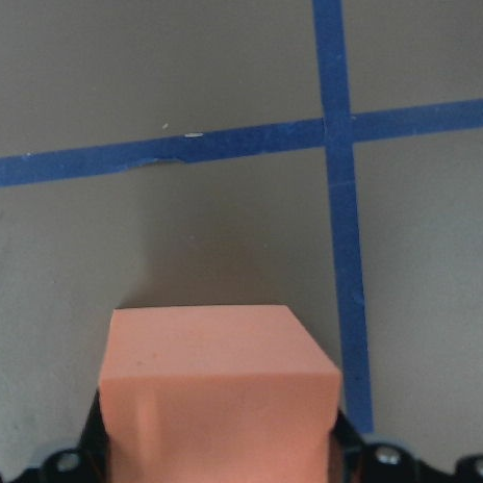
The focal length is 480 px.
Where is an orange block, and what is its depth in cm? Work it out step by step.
Pixel: (217, 384)
Edges: (100, 393), (339, 393)
Apparent size = 339 - 100 = 239 px
Physical size ≈ 5.9 cm
Depth = focal length · physical size / apparent size = 480 · 5.9 / 239 = 11.8 cm
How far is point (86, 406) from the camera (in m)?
0.180
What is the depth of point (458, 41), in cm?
16.6
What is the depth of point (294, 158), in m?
0.169
